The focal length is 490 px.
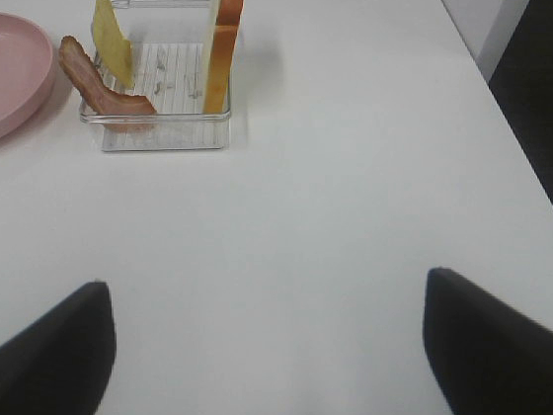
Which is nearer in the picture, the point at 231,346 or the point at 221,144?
the point at 231,346

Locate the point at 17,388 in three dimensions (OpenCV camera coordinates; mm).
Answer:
(-39, 27, 76)

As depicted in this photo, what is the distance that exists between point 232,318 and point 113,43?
314 mm

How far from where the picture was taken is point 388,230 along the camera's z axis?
424 millimetres

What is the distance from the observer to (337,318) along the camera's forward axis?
37.4 cm

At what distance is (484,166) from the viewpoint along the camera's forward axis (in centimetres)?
47.4

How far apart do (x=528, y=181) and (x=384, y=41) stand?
0.771 feet

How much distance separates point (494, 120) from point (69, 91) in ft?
1.449

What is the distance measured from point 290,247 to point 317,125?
0.148 metres

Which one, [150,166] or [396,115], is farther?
[396,115]

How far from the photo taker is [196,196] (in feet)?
1.432

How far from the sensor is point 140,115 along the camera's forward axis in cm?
43.4

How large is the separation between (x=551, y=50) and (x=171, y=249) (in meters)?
1.966

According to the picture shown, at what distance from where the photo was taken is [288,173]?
17.99 inches

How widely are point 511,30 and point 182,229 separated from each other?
0.442 meters

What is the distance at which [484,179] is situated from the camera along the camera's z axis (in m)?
0.464

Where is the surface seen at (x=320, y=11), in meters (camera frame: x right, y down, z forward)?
(0.056, -0.249, 0.619)

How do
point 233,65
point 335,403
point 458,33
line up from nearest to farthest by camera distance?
point 335,403 < point 233,65 < point 458,33

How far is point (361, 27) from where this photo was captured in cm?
60.2

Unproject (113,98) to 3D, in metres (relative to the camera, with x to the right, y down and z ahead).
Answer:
(-0.148, -0.099, 0.441)

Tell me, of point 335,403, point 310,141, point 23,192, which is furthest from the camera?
point 310,141

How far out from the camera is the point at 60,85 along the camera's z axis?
0.515 metres

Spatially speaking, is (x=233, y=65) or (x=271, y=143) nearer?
(x=271, y=143)
